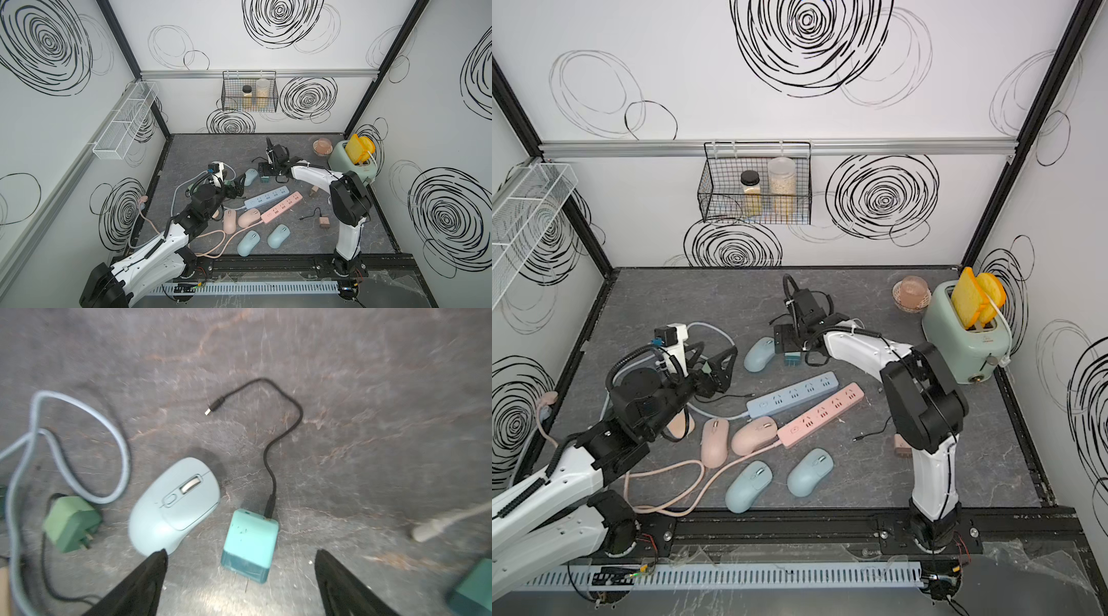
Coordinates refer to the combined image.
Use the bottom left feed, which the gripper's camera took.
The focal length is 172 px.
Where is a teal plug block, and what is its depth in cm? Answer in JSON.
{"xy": [250, 542], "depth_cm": 14.3}
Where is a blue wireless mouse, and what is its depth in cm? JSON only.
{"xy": [173, 505], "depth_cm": 15.4}
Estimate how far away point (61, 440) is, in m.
0.24
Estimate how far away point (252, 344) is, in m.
0.19
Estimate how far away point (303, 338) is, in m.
0.18
